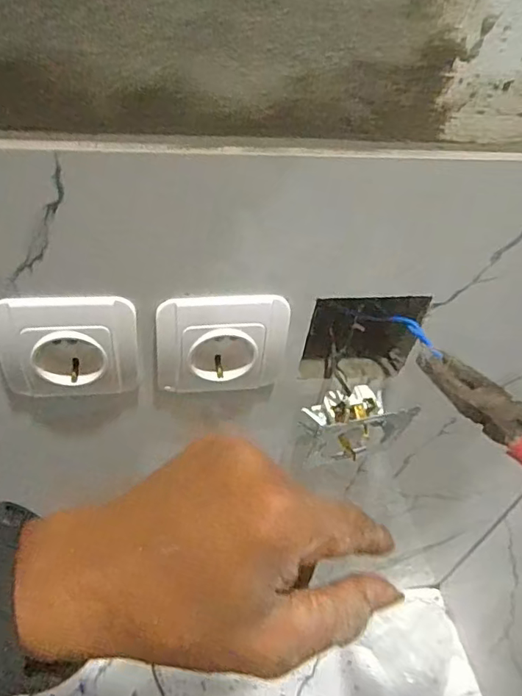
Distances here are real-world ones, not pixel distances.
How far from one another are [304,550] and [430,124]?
0.21 metres

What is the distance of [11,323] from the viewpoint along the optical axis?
0.907ft

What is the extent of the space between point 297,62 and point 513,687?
70.1 centimetres

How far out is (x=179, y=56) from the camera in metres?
0.22

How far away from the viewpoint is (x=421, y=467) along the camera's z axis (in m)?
0.49

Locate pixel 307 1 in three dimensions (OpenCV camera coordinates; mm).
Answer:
(19, -143, 216)

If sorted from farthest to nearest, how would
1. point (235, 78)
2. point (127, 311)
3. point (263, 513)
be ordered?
point (127, 311), point (235, 78), point (263, 513)

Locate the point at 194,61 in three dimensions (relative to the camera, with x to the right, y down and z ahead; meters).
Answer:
(-0.029, -0.124, 0.223)

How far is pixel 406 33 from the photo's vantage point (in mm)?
234

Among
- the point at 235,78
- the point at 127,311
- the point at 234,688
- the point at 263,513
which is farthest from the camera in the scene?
the point at 234,688

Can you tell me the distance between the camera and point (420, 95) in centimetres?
25.6

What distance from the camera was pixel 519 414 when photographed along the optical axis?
0.971 feet

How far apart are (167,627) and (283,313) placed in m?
0.18

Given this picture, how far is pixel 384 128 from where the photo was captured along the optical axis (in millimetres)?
264

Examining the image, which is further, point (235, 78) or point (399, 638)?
point (399, 638)

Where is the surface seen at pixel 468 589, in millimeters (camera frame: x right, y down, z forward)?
(262, 307, 692)

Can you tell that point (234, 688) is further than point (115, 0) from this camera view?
Yes

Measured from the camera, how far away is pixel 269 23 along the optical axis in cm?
21.9

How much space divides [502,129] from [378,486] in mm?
333

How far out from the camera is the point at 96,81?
21.9cm

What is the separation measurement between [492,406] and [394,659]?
0.50 m

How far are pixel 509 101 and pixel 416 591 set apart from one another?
2.188 feet

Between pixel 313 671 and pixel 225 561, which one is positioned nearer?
pixel 225 561
